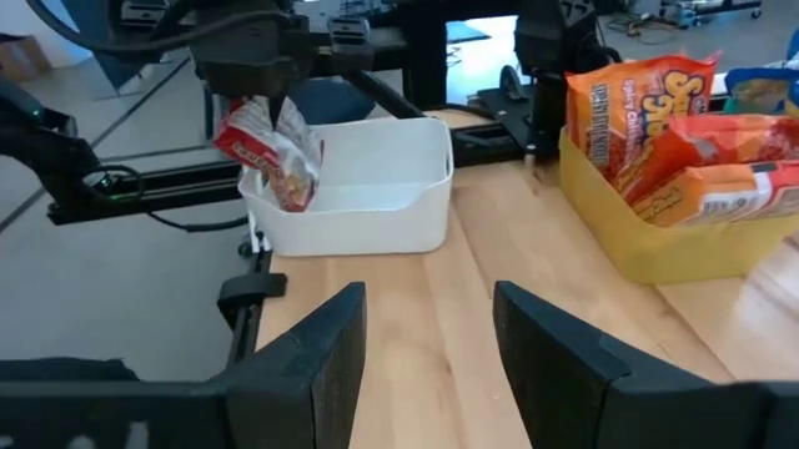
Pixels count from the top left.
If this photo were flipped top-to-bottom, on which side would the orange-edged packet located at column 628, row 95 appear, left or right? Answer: right
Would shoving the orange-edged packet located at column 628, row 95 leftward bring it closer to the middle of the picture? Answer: yes
